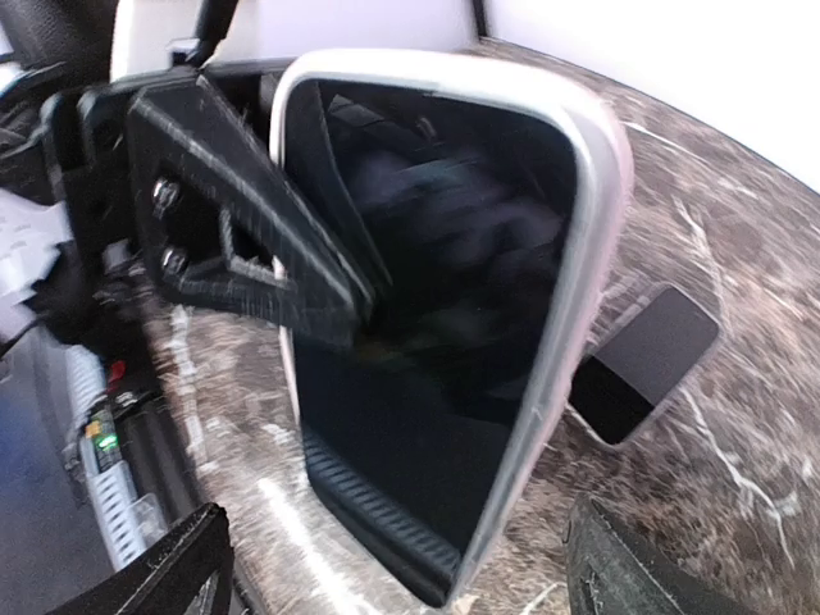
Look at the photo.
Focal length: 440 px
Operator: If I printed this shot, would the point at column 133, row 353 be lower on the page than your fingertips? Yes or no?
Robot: No
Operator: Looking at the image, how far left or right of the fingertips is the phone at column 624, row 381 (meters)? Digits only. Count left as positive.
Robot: -0.169
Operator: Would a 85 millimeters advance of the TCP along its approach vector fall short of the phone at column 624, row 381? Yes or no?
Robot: Yes
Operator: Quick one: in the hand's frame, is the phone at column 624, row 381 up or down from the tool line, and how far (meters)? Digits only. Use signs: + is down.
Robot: 0.090
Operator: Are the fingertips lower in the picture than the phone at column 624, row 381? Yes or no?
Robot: Yes
